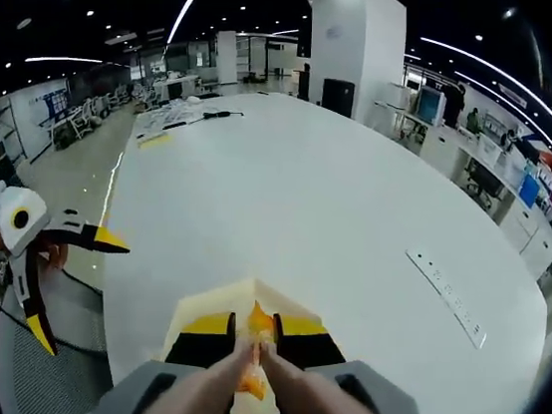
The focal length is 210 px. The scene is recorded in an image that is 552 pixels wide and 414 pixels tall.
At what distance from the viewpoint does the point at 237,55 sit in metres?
5.21

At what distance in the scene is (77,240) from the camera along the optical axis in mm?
170

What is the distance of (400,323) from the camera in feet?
0.85

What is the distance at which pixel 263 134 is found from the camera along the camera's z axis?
0.79 metres

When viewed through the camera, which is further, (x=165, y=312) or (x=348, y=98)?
(x=348, y=98)

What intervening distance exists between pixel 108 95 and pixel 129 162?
684.8 cm

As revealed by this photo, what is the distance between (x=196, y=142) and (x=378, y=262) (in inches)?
27.81

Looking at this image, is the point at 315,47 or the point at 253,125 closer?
the point at 253,125

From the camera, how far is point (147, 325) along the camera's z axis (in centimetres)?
23.3

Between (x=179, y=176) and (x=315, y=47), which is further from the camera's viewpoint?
(x=315, y=47)

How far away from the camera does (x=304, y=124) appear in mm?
926

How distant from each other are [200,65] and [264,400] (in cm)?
700.2

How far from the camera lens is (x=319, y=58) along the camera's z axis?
2.50 m

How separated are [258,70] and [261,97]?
5.47 meters

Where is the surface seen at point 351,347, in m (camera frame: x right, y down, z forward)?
(0.112, 0.195, 0.236)

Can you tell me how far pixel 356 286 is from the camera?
0.32 metres

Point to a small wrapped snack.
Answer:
(256, 351)

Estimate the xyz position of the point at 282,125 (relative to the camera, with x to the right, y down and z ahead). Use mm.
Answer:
(34, -366, 893)
